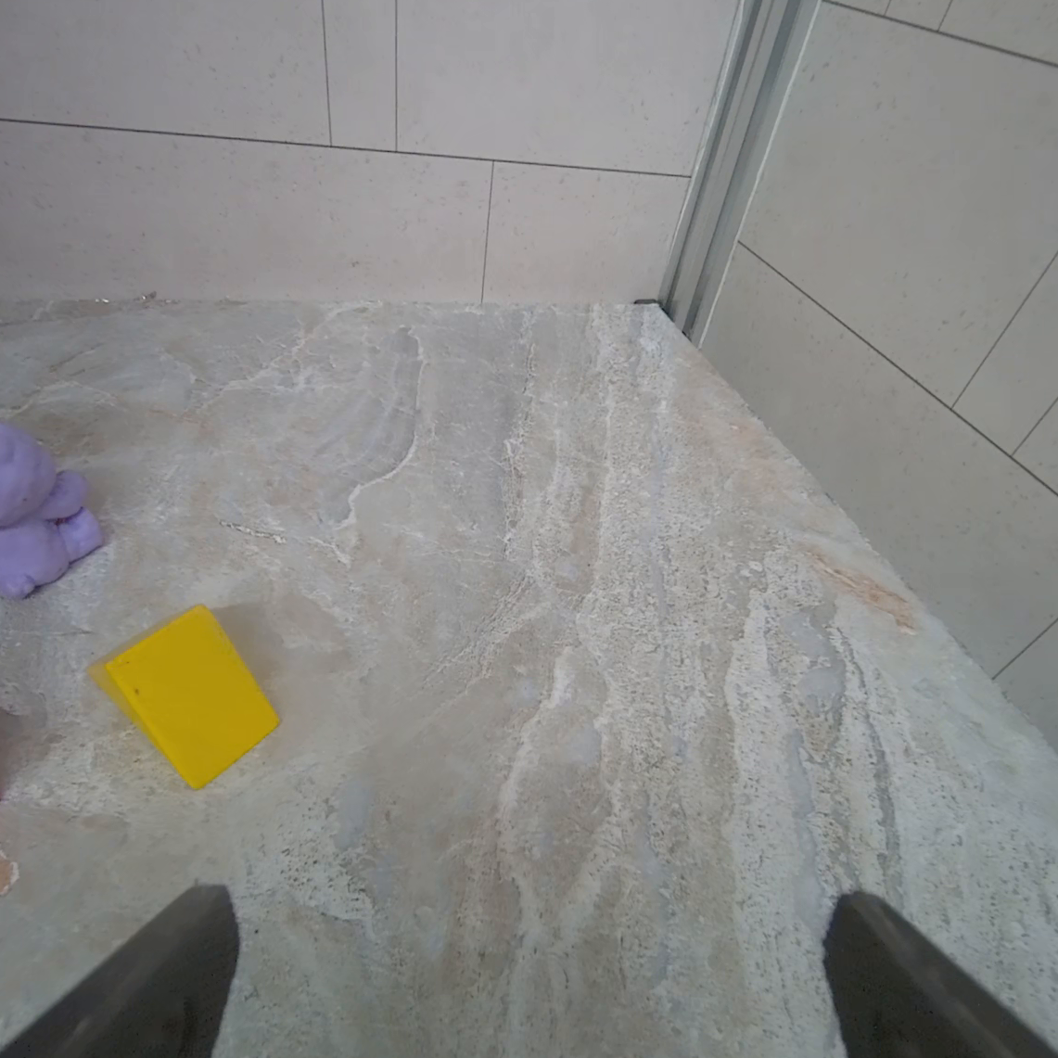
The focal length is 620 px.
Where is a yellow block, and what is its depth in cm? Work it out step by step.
Location: (174, 677)
Edge pixels: (143, 634), (237, 758)
Size in pixels = √((237 - 143)² + (758 - 634)²) = 156 px
Actual size ≈ 4.2 cm
Distance from the camera = focal length · actual size / size in pixels = 620 · 4.2 / 156 = 16.7 cm
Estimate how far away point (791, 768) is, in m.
0.215
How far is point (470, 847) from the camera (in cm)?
18.2
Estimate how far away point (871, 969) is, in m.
0.077
